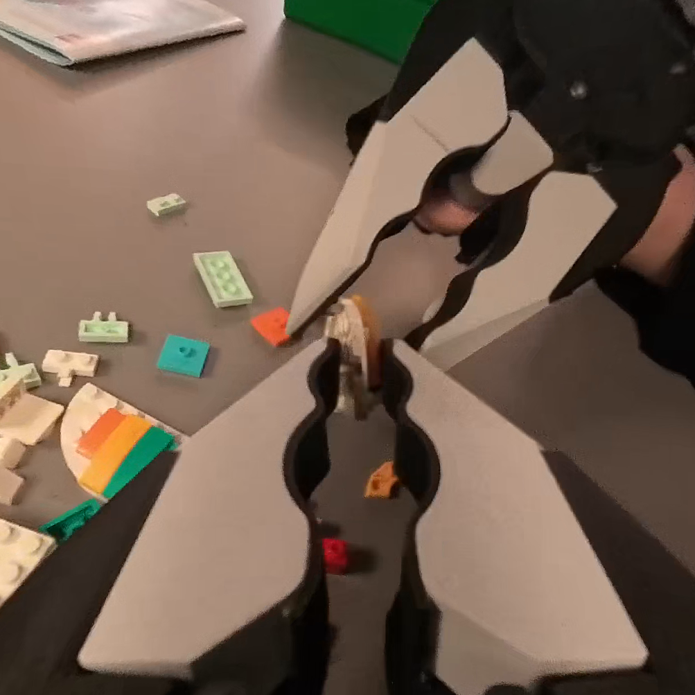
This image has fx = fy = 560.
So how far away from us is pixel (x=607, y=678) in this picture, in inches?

about 2.3in

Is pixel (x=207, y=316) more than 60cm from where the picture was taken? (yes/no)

no

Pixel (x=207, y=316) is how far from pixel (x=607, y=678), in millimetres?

about 203mm

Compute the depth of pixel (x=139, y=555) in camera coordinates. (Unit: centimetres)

about 7.5cm

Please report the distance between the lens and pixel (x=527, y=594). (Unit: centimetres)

about 6.8cm

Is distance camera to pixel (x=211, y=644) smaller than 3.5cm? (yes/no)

no

